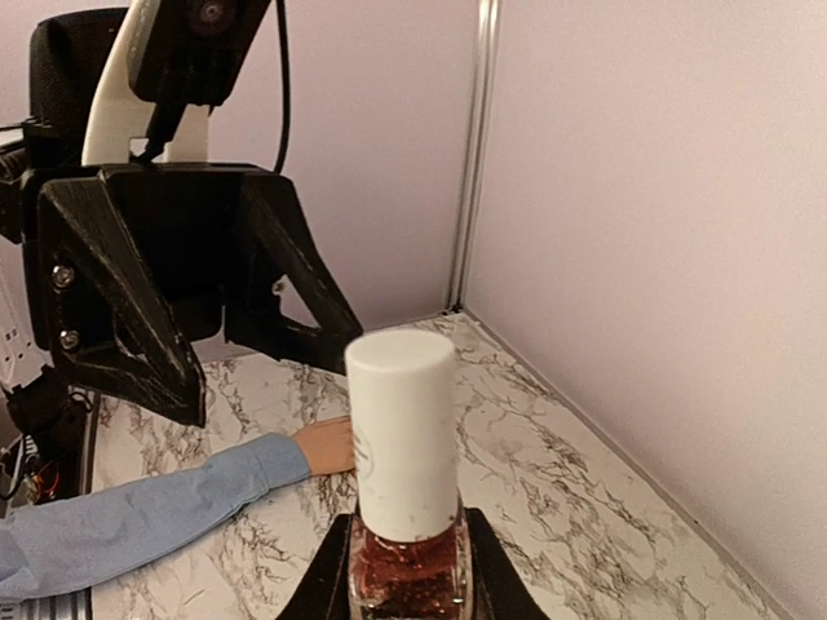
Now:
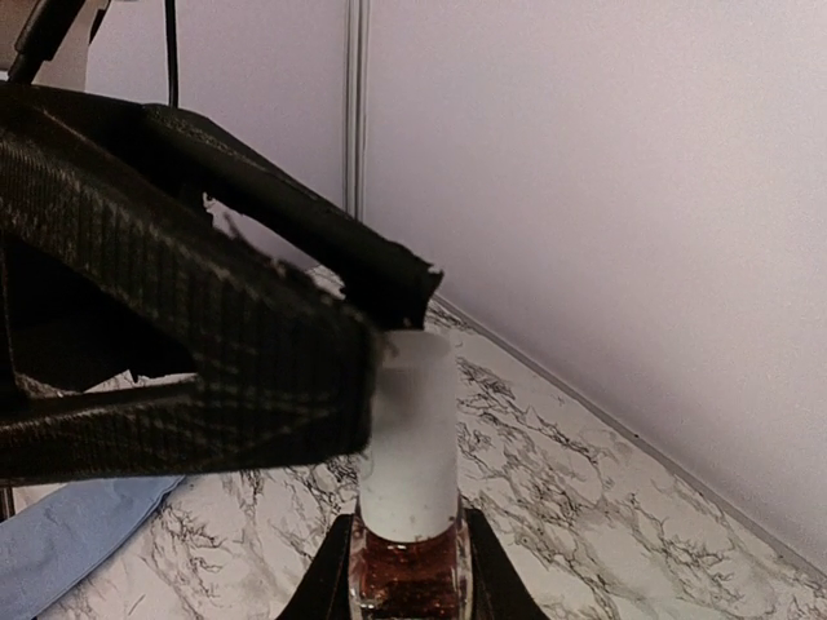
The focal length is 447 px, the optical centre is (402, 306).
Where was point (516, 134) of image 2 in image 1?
[621, 220]
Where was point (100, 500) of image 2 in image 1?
[181, 496]
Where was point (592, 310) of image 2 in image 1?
[672, 396]
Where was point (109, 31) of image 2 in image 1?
[251, 72]
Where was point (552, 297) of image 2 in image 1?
[636, 379]
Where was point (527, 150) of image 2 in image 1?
[630, 236]
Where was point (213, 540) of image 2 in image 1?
[282, 554]
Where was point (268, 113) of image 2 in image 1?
[391, 169]
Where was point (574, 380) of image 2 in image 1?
[645, 461]
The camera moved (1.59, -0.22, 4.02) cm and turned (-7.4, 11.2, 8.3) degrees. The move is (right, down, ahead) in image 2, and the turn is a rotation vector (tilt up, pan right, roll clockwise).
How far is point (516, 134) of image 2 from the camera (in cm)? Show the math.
Match in image 1: (621, 220)
Lens distortion: too large to triangulate
Estimated depth ≈ 55.2 cm
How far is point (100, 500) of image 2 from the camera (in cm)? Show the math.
Match in image 1: (181, 496)
Lens distortion: too large to triangulate
Estimated depth ≈ 36.4 cm
